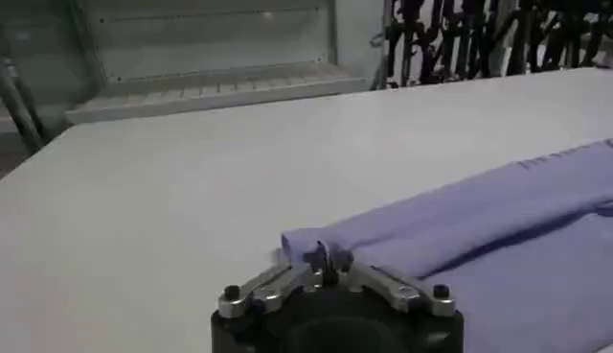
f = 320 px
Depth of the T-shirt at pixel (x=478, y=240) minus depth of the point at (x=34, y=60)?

approximately -0.576 meters

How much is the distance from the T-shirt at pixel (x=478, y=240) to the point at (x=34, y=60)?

approximately 1.069 meters

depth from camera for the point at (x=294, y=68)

approximately 1.270 meters

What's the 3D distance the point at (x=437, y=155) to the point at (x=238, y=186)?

approximately 0.243 meters

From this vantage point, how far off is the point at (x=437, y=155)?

approximately 0.390 meters

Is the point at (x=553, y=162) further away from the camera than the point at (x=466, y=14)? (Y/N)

N

